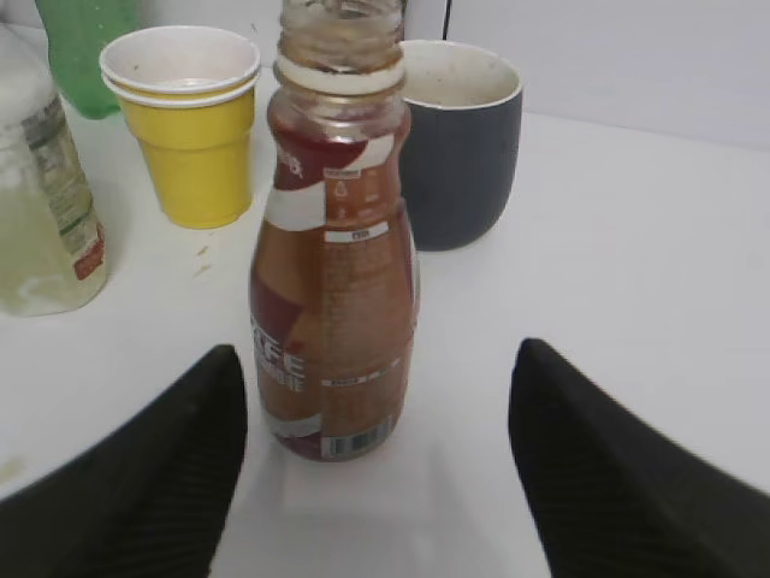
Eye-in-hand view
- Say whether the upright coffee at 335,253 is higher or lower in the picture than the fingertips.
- higher
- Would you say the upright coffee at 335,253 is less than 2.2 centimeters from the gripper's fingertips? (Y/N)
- N
